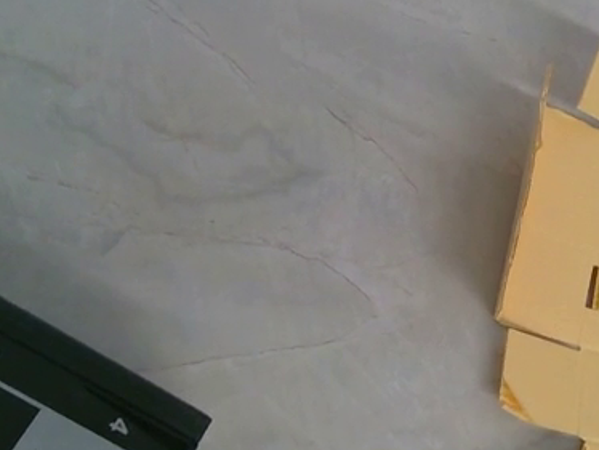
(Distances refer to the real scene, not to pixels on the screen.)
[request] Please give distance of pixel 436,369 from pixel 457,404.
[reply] ~1.6 cm
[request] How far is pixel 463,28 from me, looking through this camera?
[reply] ~30.1 cm
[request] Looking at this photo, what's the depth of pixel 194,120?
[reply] ~25.1 cm
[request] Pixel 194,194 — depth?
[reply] ~24.2 cm
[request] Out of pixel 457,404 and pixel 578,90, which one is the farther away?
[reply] pixel 578,90
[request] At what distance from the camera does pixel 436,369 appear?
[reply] ~24.6 cm
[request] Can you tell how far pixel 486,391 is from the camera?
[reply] ~24.8 cm
